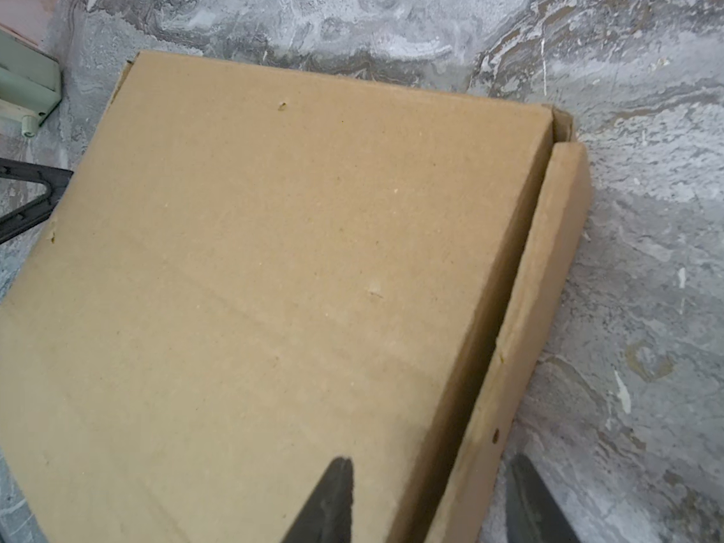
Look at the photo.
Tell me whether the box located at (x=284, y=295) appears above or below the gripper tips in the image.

above

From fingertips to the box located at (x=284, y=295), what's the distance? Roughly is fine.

87 millimetres

